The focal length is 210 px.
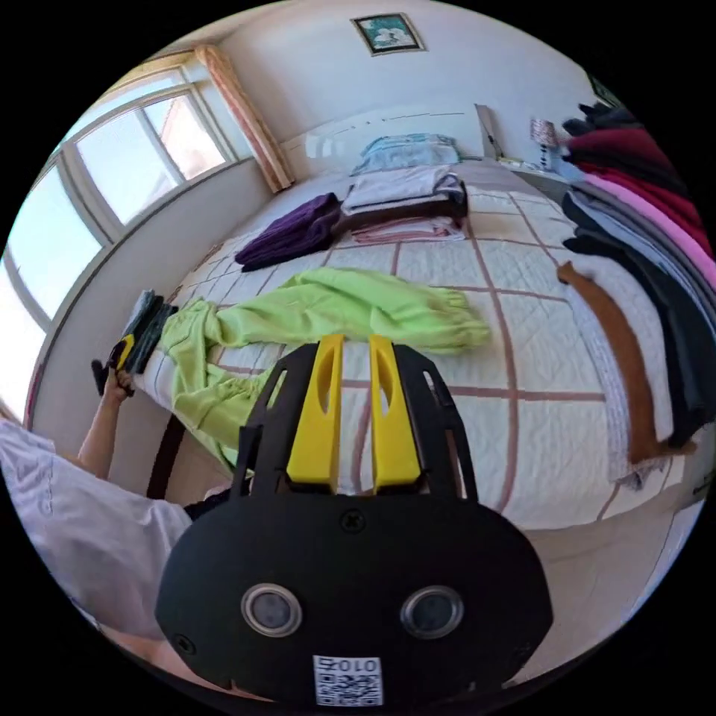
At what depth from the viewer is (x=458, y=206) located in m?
0.35

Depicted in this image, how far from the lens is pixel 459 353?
0.27 meters

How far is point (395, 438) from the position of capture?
0.233ft

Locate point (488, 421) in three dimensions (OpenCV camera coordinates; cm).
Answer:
(15.8, 6.8, 22.0)

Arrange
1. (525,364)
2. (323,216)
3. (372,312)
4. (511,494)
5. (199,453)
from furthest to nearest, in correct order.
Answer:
(199,453) > (323,216) > (372,312) > (525,364) > (511,494)

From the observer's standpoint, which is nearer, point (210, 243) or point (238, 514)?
point (238, 514)

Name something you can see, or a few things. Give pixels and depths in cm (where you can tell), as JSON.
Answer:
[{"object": "green pants", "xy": [328, 309], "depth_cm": 38.1}, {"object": "bed", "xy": [552, 418]}]

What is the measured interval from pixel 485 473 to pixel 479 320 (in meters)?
0.22

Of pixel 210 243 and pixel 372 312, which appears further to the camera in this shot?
pixel 210 243

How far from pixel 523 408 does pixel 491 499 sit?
11.8cm

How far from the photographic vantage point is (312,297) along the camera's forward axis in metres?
0.40

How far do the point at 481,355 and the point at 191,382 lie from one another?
59.5 cm

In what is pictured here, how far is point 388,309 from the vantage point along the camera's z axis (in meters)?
0.32

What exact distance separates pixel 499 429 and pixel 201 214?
76.28 inches

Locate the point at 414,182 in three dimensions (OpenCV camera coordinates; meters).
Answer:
(0.130, -0.418, 0.361)

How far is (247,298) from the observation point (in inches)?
21.21

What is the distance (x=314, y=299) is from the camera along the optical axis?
399 mm

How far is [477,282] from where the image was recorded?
0.34 metres
